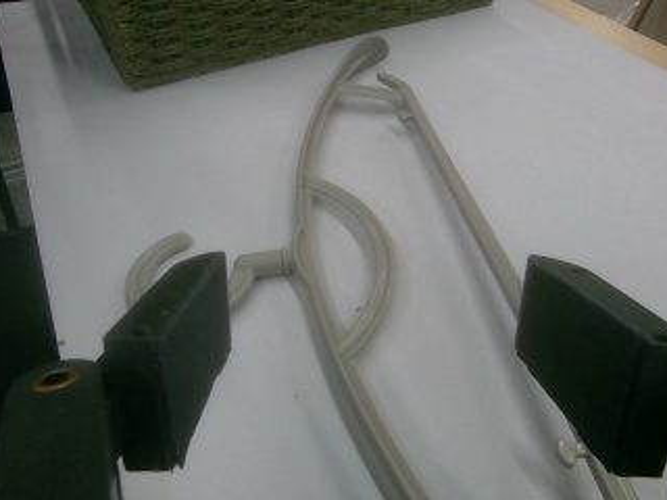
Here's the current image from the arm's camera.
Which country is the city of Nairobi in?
Kenya.

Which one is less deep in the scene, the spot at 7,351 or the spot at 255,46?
spot at 7,351

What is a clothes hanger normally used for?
Hanging up clothes.

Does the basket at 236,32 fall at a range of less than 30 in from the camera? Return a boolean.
True

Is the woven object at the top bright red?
No, it's green.

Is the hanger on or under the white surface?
On

